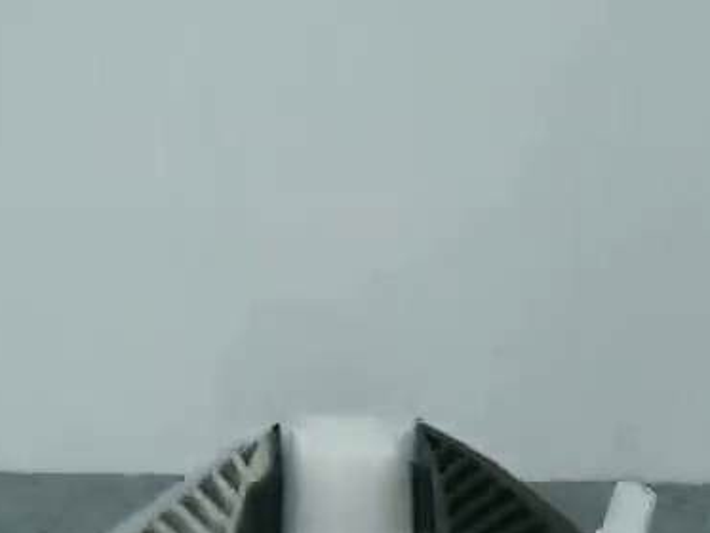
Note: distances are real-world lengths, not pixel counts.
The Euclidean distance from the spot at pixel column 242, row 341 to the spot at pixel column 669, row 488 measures 31.0 centimeters.
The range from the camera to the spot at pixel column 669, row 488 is 57.8 centimeters.
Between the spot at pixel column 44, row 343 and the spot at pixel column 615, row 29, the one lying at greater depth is the spot at pixel column 44, row 343.
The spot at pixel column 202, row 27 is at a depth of 42.0 centimeters.
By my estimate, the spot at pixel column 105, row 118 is 44.4 centimeters from the camera.
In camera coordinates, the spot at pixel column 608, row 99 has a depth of 46.0 centimeters.
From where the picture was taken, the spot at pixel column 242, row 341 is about 51.7 centimeters away.
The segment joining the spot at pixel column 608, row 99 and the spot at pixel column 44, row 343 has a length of 34.8 centimeters.
